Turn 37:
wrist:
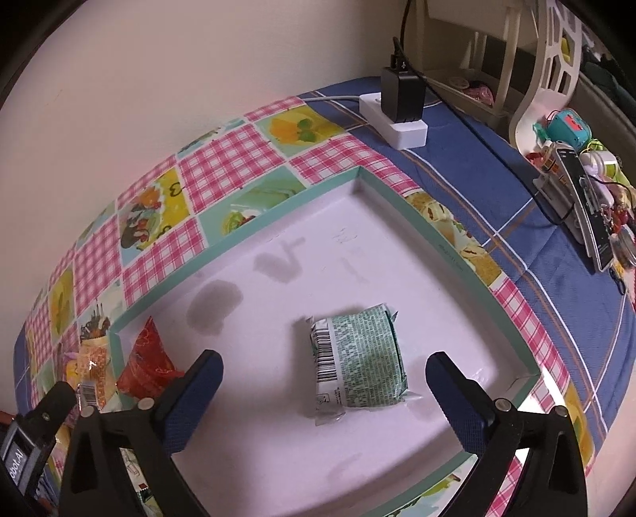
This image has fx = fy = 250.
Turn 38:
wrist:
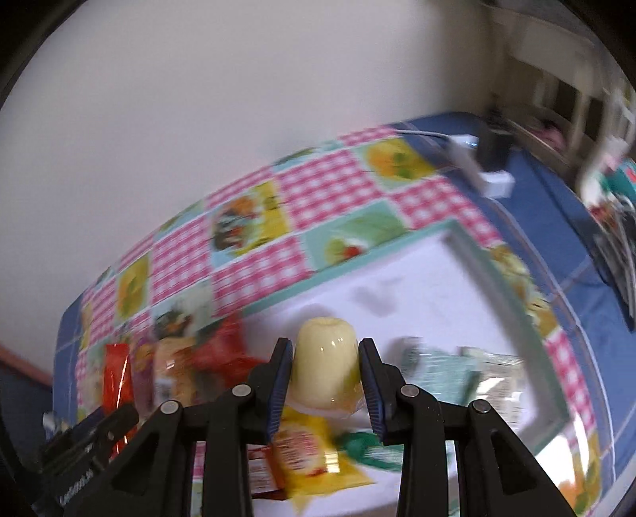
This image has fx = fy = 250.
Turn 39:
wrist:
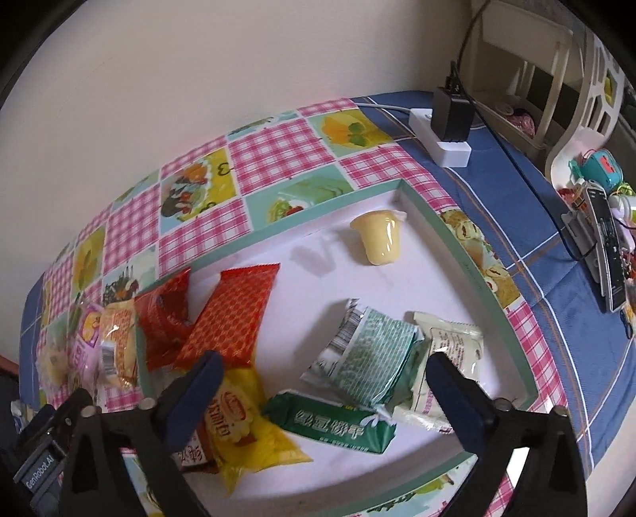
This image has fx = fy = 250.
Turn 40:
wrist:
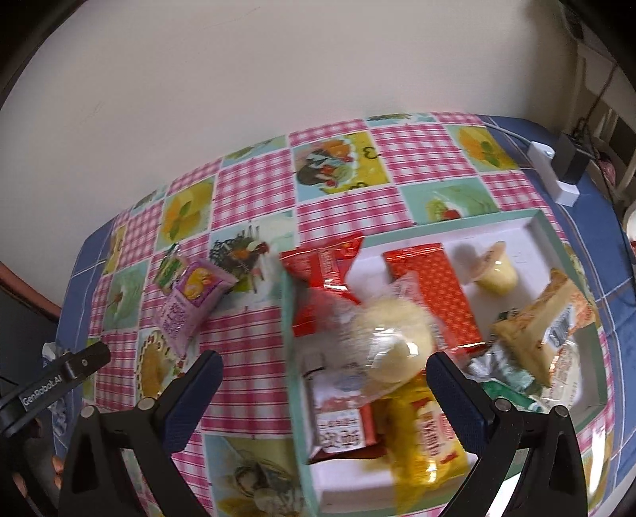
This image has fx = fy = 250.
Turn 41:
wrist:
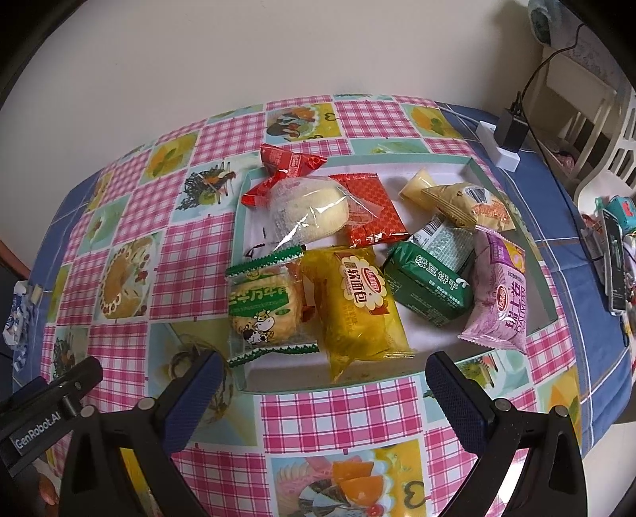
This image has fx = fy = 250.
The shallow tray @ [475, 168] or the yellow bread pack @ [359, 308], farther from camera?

the shallow tray

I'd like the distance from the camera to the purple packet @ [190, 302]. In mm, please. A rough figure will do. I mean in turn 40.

approximately 222 mm

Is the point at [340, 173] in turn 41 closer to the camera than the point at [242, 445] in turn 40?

no

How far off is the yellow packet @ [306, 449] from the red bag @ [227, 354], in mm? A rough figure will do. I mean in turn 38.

approximately 96 mm

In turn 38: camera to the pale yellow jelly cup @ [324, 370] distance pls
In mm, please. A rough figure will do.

approximately 96 mm

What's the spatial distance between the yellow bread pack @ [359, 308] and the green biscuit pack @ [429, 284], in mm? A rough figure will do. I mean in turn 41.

approximately 54 mm

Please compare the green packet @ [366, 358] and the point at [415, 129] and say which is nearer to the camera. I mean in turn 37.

the green packet @ [366, 358]

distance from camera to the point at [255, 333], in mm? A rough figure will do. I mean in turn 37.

approximately 181 mm

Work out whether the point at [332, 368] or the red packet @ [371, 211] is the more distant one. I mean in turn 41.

the red packet @ [371, 211]

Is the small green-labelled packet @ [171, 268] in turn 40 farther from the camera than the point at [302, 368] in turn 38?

yes

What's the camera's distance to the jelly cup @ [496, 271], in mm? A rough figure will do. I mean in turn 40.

approximately 167 mm

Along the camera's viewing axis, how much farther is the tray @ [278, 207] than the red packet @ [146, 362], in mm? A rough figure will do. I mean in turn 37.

approximately 54 mm

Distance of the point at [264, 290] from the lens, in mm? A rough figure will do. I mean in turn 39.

approximately 185 mm

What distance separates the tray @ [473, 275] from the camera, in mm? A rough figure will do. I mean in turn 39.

approximately 169 mm

